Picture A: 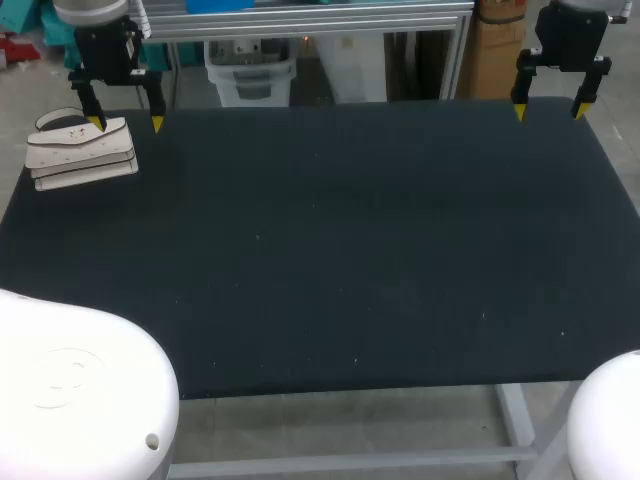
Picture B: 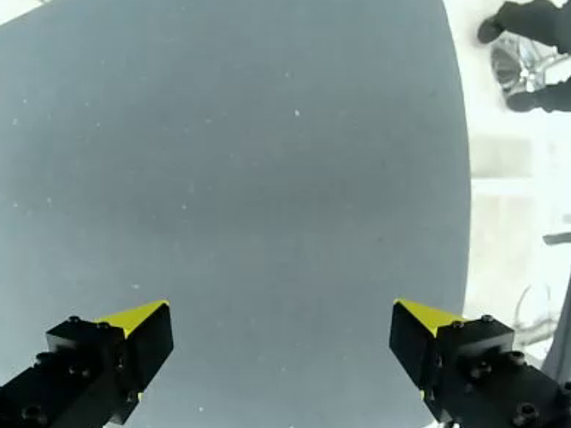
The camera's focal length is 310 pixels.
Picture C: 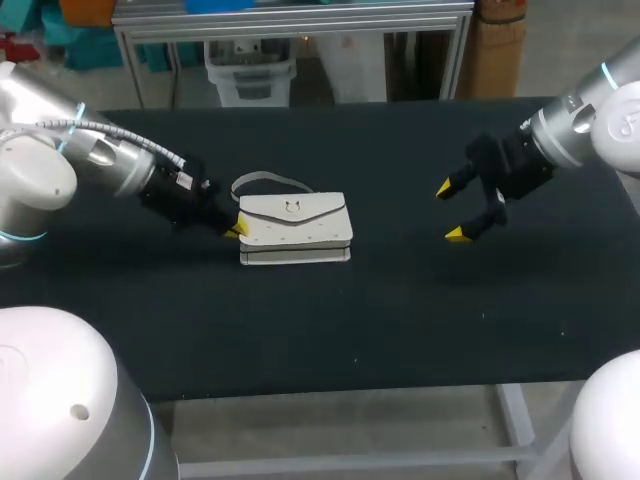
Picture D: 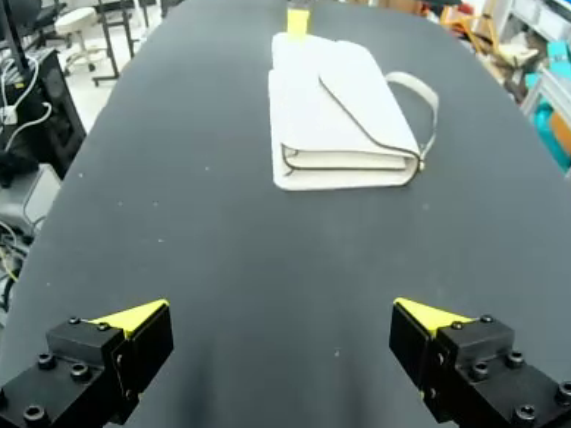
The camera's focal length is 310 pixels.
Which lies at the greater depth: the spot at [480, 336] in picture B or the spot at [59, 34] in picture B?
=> the spot at [59, 34] in picture B
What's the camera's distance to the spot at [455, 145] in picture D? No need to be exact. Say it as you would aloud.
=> fourteen inches
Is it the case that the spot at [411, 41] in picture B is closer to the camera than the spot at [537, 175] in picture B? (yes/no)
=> yes
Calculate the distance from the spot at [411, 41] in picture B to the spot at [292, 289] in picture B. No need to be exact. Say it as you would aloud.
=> thirteen inches
